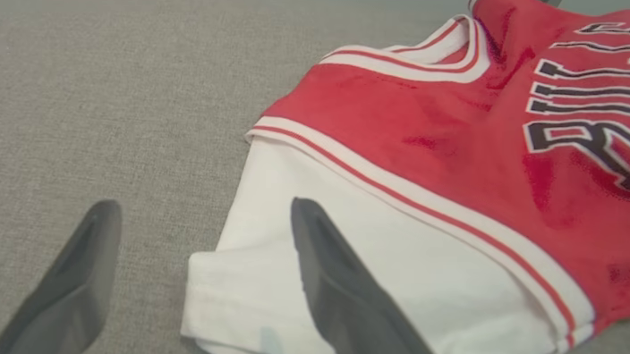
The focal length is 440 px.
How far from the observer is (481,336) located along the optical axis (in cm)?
17.1

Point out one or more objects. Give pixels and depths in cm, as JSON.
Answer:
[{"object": "sleeve", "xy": [268, 287], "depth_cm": 16.4}]

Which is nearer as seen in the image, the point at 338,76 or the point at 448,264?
the point at 448,264

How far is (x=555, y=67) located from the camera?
0.918ft

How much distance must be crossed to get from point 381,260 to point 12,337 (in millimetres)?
142

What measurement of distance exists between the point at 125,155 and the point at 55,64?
100mm

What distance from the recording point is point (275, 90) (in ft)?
0.872

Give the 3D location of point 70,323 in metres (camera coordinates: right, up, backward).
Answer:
(-0.040, -0.025, -0.067)

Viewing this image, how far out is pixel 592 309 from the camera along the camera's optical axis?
0.179 meters

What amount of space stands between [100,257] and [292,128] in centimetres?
15.6

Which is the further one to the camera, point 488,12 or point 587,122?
point 488,12

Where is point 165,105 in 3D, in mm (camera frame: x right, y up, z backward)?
(-83, 41, -236)

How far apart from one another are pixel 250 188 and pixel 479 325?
10.4 cm

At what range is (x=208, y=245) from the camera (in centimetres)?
17.9

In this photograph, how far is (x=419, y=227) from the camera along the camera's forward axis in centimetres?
19.8

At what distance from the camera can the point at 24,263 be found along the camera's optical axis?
155mm

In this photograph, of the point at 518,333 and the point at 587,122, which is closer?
the point at 518,333

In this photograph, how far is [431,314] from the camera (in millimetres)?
168
